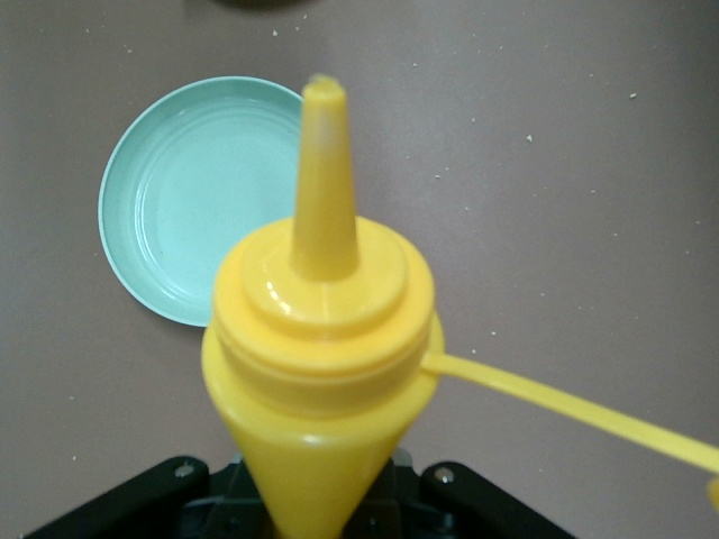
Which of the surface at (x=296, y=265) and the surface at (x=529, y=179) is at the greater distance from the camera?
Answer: surface at (x=529, y=179)
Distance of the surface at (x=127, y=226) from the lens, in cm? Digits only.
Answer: 34.6
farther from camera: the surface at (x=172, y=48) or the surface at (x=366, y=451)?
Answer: surface at (x=172, y=48)
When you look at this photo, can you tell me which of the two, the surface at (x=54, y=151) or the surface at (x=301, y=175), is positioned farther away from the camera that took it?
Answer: surface at (x=54, y=151)
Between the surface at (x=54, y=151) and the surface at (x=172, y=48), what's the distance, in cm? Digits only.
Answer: 13.8
